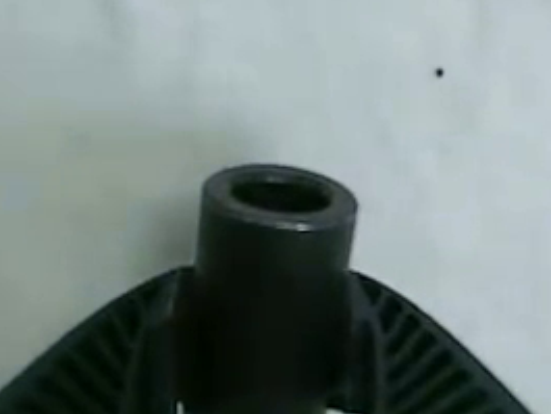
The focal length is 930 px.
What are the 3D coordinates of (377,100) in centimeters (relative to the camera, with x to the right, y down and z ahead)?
(1.4, -1.4, 12.5)

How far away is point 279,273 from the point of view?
11.2 centimetres

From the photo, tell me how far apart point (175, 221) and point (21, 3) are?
0.115 ft

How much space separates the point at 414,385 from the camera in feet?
0.343

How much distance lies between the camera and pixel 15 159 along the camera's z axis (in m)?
0.128

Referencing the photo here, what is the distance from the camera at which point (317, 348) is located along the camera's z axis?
0.118 meters

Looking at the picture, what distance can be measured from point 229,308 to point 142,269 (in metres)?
0.021

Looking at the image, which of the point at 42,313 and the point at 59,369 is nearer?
the point at 59,369

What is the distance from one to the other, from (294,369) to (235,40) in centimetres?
4.3

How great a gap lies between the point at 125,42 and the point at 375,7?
0.033 metres

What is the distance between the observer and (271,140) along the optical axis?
0.127m

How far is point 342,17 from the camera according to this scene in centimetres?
12.3

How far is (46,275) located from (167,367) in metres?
0.026

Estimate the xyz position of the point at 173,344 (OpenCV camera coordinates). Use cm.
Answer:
(-1.3, 1.7, 12.0)

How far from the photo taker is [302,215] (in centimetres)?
11.3

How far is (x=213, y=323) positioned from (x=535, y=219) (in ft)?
0.153

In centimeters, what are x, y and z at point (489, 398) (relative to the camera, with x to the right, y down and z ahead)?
(2.3, 2.1, 10.2)

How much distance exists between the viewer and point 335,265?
115 mm

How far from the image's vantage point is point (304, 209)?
122 mm

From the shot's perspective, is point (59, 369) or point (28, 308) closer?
point (59, 369)
